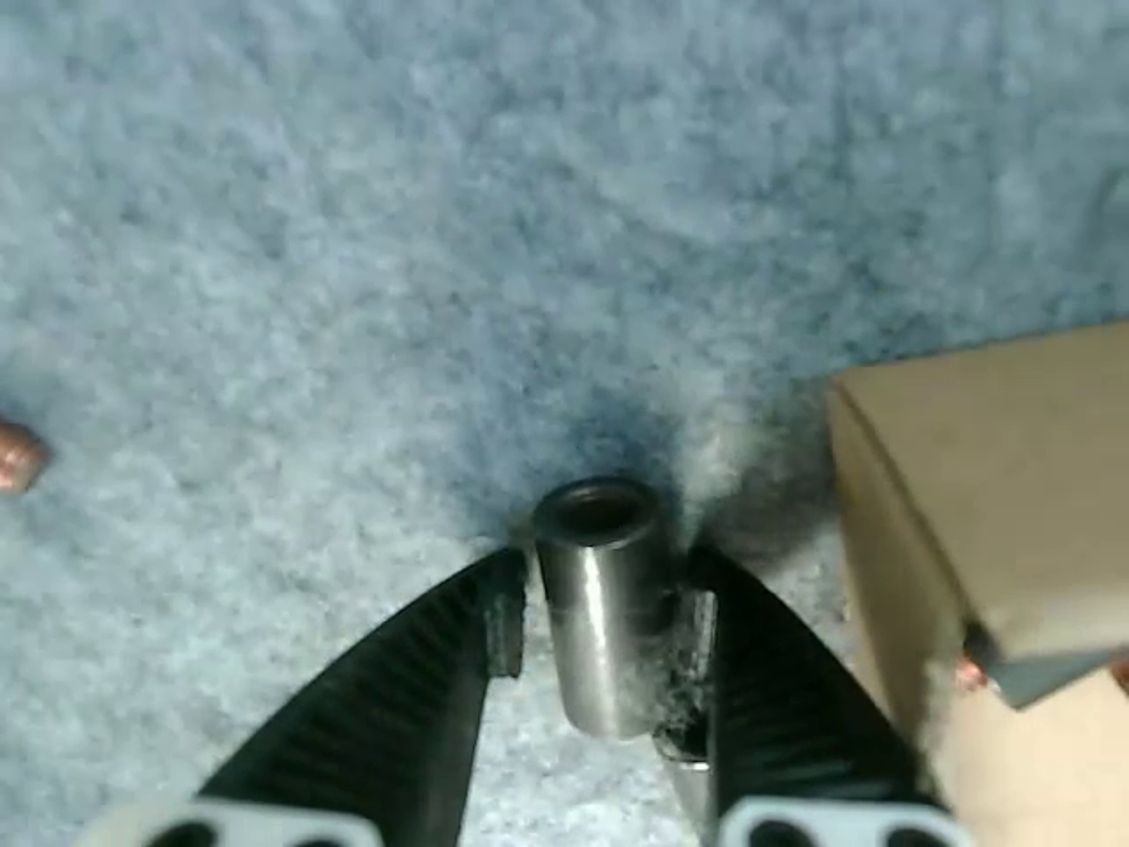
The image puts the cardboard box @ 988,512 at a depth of 7.1 centimeters.
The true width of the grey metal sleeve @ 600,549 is 1.7 centimeters.
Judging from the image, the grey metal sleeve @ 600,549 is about 3.6 centimeters long.
